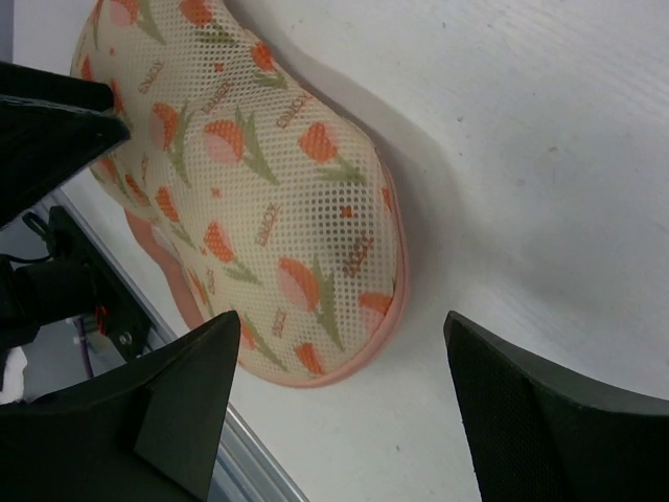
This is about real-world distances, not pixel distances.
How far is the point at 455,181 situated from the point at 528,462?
151 millimetres

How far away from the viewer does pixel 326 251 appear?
19.2 cm

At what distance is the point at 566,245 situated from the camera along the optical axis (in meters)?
0.184

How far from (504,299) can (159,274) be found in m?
0.311

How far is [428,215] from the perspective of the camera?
0.220 metres

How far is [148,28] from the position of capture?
23.7 cm

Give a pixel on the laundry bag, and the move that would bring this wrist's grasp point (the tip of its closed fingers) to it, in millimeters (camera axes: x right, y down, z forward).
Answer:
(251,178), offset (-44, -57, 56)

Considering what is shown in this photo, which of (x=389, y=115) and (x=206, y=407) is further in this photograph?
(x=389, y=115)

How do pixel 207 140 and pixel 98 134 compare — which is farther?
pixel 207 140

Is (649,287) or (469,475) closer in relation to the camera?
(649,287)

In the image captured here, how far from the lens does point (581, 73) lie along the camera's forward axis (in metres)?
0.167

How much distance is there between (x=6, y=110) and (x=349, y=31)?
166 millimetres

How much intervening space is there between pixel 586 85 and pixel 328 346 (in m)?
0.163

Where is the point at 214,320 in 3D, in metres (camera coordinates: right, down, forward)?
(-0.040, 0.020, 0.130)

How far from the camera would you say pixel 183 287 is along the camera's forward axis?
1.102 feet

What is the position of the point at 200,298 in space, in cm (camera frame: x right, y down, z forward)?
(-9.6, 2.7, 27.6)

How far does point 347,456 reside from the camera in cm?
29.4

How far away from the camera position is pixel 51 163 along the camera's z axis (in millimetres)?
185
